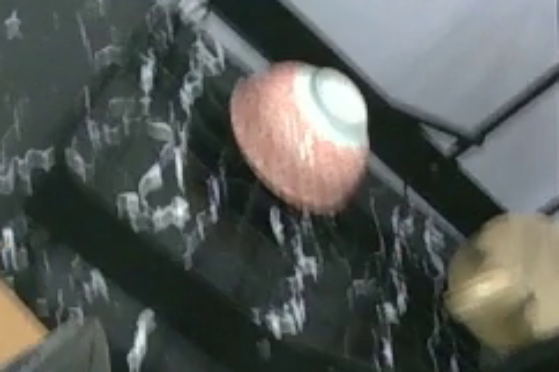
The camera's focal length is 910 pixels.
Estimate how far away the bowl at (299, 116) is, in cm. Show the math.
Real span ≈ 10.5 cm
Opposite edges: (300, 63), (300, 209)
Apparent span = 209 - 63 = 146 px
Distance from the camera = focal length · real span / apparent span = 910 · 10.5 / 146 = 65.4 cm
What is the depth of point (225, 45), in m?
0.723
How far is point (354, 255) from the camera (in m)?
0.711
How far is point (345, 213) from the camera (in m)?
0.733
